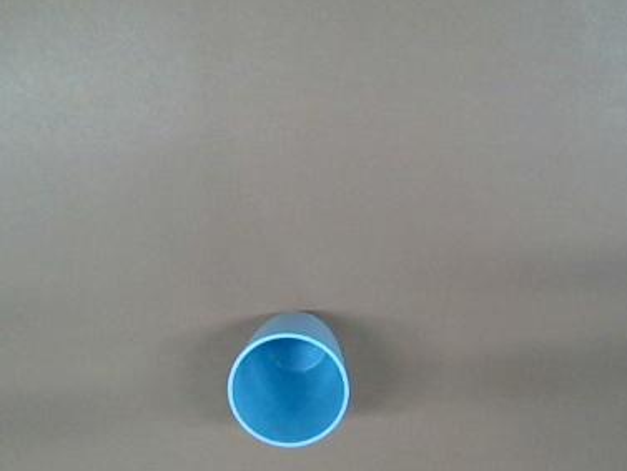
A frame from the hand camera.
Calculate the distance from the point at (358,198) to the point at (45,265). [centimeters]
25.2

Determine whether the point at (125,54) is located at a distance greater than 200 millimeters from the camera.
Yep.

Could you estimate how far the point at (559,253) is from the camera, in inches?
19.7

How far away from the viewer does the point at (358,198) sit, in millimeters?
499

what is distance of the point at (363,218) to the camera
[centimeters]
50.1

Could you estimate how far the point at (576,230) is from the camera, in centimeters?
49.7

